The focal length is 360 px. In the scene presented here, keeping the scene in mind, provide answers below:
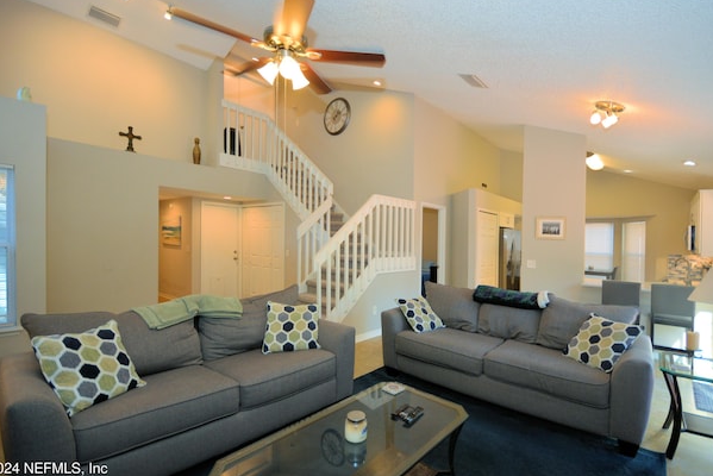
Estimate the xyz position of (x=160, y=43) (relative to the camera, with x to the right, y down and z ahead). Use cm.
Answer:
(-299, -296, 543)

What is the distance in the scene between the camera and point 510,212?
7.78m

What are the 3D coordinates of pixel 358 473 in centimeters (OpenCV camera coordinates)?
(1, 108, 164)

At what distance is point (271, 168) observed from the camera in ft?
20.6

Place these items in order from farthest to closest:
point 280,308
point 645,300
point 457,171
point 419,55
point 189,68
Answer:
1. point 457,171
2. point 189,68
3. point 645,300
4. point 419,55
5. point 280,308

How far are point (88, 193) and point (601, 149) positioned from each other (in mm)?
7312

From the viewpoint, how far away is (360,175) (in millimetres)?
6349

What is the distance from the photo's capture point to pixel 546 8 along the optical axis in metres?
2.46

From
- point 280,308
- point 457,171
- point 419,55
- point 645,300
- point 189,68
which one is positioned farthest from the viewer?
point 457,171

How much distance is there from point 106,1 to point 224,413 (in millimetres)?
5356

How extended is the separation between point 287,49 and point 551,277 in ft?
15.9

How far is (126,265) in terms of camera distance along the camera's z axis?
188 inches

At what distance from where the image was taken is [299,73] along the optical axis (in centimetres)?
296

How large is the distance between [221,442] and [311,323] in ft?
3.59

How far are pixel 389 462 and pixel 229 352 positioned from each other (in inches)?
63.4

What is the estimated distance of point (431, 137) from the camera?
6.17m

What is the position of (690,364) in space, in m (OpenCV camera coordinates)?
(2.27, 0.86, 2.42)

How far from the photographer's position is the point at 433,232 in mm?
8293

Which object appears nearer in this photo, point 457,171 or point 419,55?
point 419,55

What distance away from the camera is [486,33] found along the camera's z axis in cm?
301

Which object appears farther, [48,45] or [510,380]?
[48,45]

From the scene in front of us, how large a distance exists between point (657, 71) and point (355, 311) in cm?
382

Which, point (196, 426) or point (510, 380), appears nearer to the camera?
point (196, 426)
